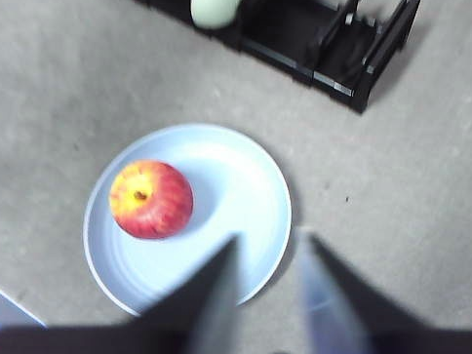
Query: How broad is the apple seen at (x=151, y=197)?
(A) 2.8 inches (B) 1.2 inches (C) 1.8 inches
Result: (A)
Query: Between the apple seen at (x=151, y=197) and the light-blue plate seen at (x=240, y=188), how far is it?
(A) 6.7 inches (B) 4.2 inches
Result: (B)
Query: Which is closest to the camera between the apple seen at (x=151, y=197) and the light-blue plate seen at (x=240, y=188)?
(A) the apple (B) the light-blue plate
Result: (A)
